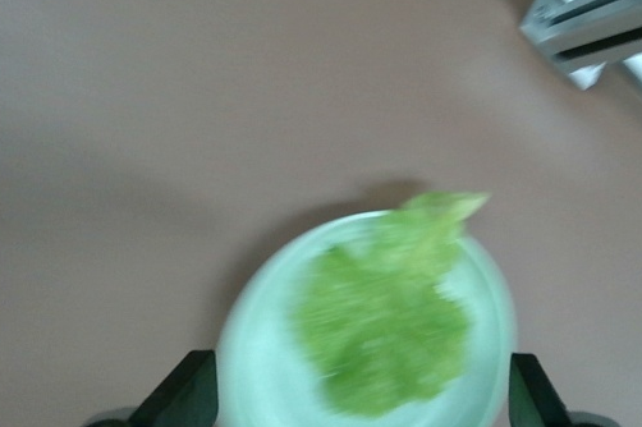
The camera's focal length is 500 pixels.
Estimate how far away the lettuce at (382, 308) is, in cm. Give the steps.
Physical size: about 14.0 cm
Edges: (369, 416), (395, 209)
Size in pixels = sqrt((395 - 369)^2 + (416 - 209)^2) = 209 px
Depth = focal length * physical size / size in pixels = 500 * 14.0 / 209 = 33.5 cm
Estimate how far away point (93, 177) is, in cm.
27.7
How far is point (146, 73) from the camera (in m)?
0.284
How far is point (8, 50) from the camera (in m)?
0.260
